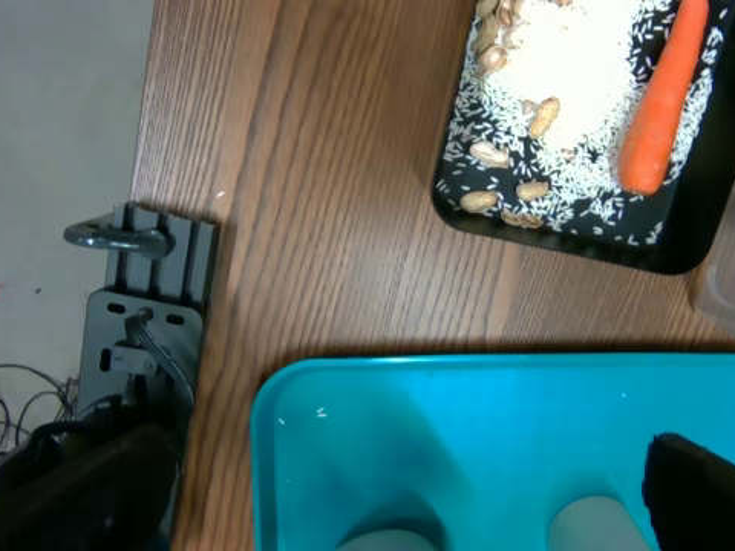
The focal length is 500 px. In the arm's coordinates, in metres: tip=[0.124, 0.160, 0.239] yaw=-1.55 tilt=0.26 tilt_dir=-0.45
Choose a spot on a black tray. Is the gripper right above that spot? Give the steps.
Black tray: at (682, 211)
Going straight down, the gripper lands at: (365, 244)
Offset right in the image ≈ 0.218 m
Offset up in the image ≈ 0.022 m
Image right, in the arm's axes = (cos(yaw), sin(yaw)) = (cos(-1.55), sin(-1.55)) = (0.021, -1.000)
Image up, in the arm's axes = (-sin(yaw), cos(yaw)) = (1.000, 0.021)
Move = offset right × image right + offset up × image up = 0.218 × (0.021, -1.000) + 0.022 × (1.000, 0.021) = (0.027, -0.218) m
New position = tip + move = (0.124, 0.160) + (0.027, -0.218) = (0.151, -0.058) m
Length of the move = √(0.027² + (-0.218)²) = 0.220 m
Lined up (within 0.02 m)? 0.220 ≥ 0.02, so no
